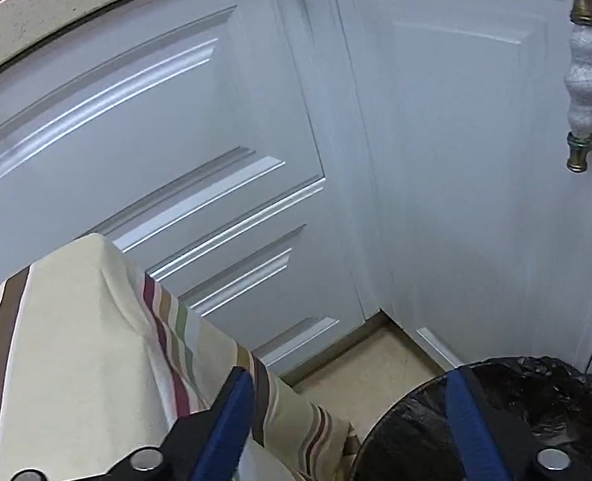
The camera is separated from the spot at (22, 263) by 17 inches.
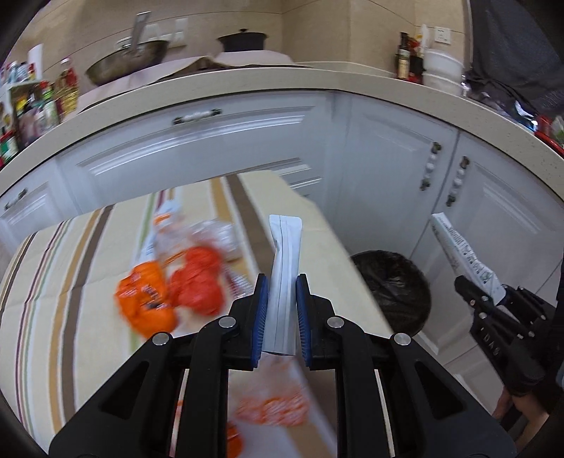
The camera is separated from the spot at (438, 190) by 16 inches.
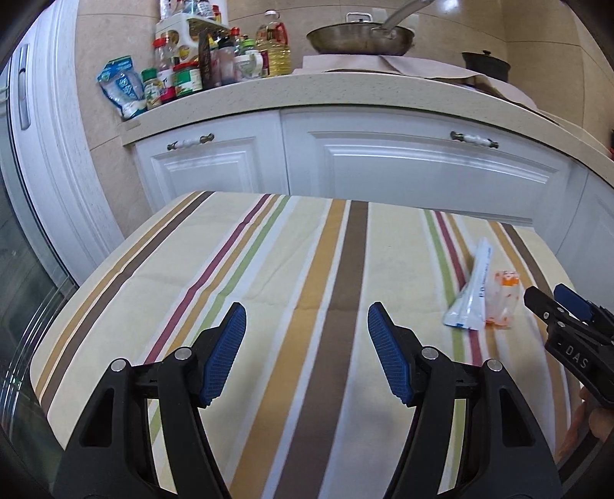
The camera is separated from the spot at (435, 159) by 16 inches.
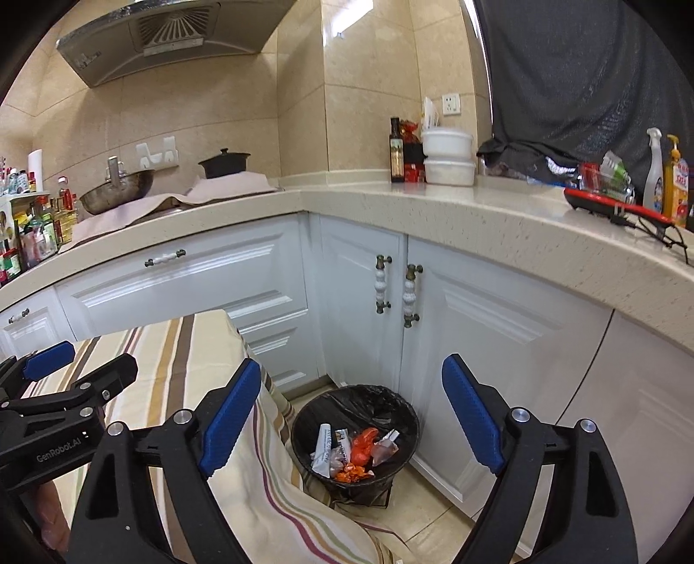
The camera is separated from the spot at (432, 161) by 30 inches.
